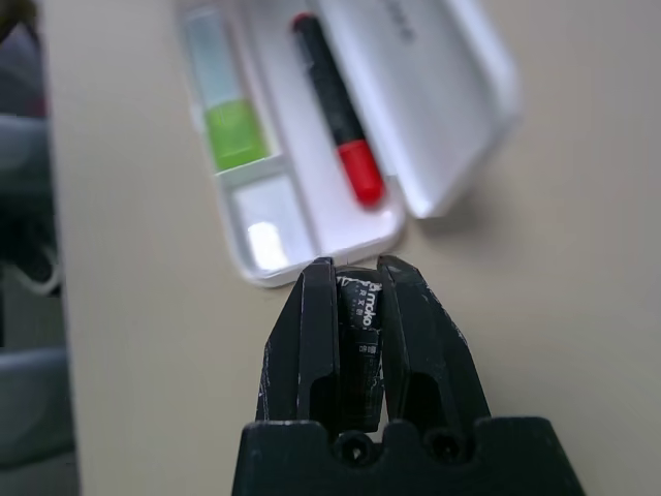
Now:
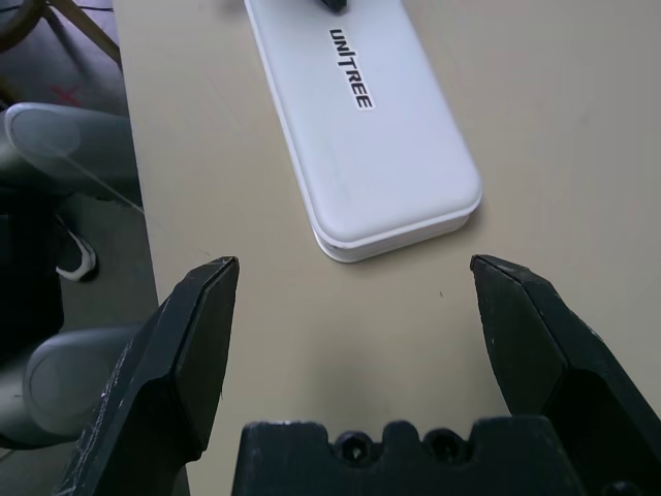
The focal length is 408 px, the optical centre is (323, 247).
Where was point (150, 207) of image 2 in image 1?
[72, 227]
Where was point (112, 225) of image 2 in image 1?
hidden
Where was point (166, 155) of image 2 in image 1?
[93, 172]
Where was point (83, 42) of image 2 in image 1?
hidden
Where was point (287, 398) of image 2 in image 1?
[202, 434]
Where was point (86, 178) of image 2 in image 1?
[35, 191]
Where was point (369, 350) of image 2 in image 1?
hidden
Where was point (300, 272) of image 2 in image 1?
[223, 298]
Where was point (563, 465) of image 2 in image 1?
on the gripper
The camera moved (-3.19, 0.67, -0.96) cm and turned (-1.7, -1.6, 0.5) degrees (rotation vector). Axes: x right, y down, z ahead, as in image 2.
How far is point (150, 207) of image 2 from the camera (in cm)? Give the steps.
Same point in image 1: (72, 227)
Lens distortion: small
With the camera's turn undone = (72, 227) rotated by (1.7, 1.6, -0.5) degrees = (87, 217)
Parallax in x = 87 − 150 = -63 px
Pixels from centre = 87 − 323 = -236 px
Depth = (focal length × move right − pixels from centre × move ahead) ÷ parallax = (408 × (-3.19) − (-236) × (-0.96)) ÷ (-63) = (-1301.52 − 226.56) ÷ (-63) = -1528.08 ÷ (-63) = 24.3 cm
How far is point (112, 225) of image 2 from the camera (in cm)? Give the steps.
Same point in image 1: hidden, so can't triangulate
Depth by eye ≈ 108.4 cm
